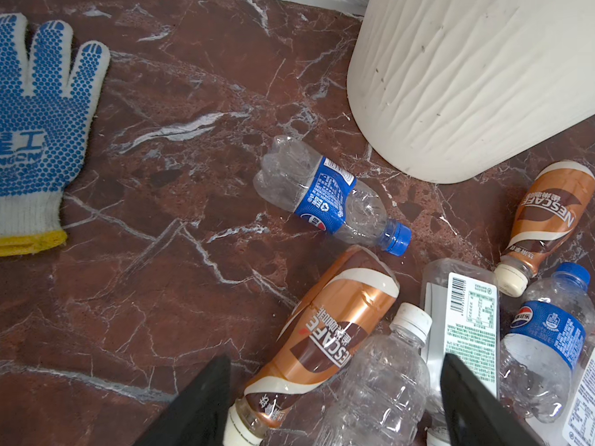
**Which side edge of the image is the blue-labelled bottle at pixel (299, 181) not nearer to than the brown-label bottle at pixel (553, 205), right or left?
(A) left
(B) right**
B

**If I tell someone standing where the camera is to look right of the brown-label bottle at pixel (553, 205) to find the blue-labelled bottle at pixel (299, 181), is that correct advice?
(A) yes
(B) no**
B

